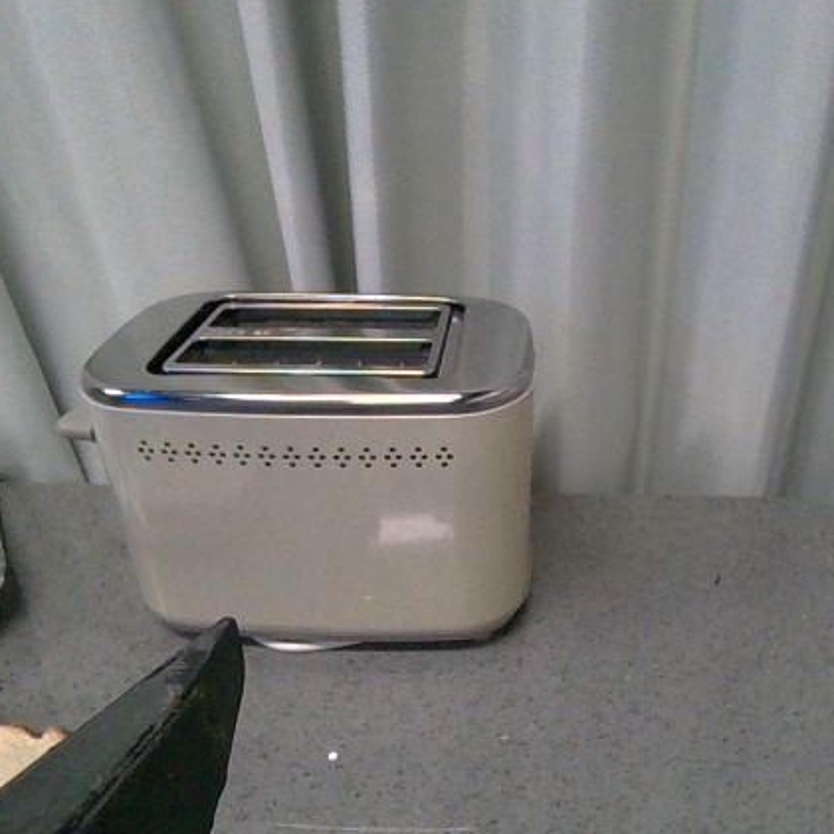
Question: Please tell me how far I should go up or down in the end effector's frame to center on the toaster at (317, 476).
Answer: 0.148 metres down

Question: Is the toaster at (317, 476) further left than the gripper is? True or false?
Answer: True

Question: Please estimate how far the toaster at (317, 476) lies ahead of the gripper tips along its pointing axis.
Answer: 0.286 metres

